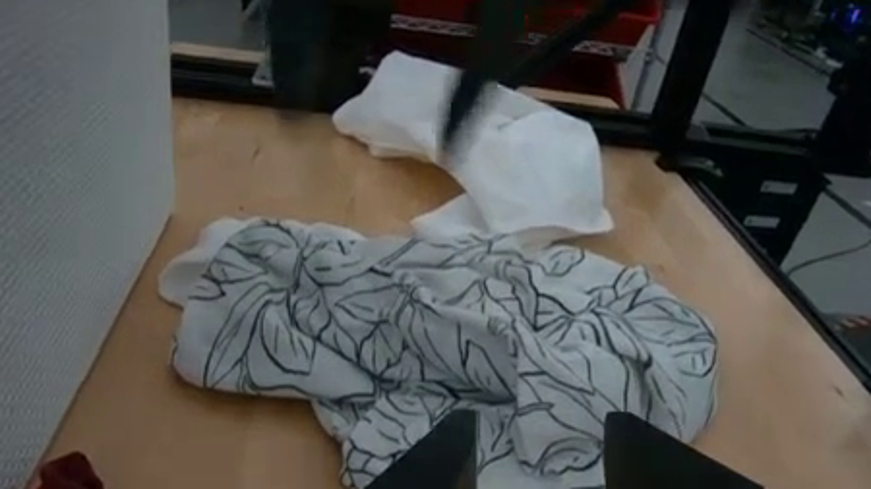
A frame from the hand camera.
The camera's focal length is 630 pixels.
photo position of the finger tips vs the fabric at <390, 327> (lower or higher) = lower
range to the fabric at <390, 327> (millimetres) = 312
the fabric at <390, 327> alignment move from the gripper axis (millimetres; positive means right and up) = (-59, -49)
